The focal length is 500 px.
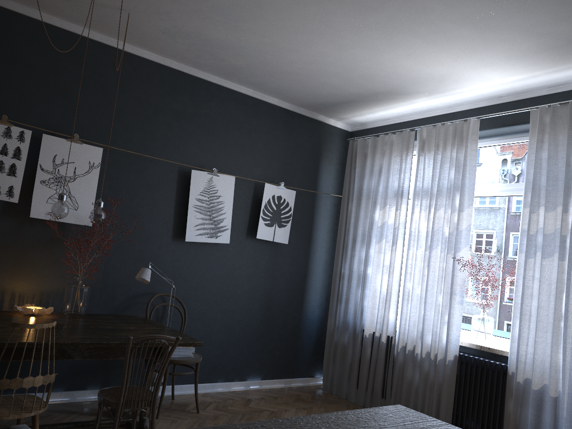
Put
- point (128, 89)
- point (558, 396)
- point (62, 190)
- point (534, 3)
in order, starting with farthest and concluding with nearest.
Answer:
point (128, 89) > point (62, 190) > point (558, 396) > point (534, 3)

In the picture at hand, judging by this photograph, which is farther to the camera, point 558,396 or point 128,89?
point 128,89

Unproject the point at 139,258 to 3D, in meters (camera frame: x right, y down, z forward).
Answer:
(-1.29, 0.31, 4.34)

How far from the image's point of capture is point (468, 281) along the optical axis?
4608 millimetres

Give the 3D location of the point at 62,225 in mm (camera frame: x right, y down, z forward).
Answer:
(-1784, 24, 3961)

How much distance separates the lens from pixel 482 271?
4507mm

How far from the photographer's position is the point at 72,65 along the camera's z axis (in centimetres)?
399

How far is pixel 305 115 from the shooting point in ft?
17.9

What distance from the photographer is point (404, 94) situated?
181 inches

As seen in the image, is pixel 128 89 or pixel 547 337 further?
pixel 128 89

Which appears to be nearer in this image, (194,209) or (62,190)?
(62,190)

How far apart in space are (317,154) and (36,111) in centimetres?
287

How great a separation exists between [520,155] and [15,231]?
4227 mm

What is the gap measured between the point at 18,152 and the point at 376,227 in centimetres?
332

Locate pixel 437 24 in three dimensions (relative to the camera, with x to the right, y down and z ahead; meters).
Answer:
(1.00, -1.30, 3.27)

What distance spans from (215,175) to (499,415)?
3135mm

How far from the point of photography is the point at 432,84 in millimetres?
4286

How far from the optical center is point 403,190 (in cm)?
491

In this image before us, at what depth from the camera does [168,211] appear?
4503mm

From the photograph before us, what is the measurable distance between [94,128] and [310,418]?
159 inches

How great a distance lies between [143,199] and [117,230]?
35 cm

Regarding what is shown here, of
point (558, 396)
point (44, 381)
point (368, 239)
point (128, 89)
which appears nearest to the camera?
point (44, 381)

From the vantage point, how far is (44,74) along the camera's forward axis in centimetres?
387
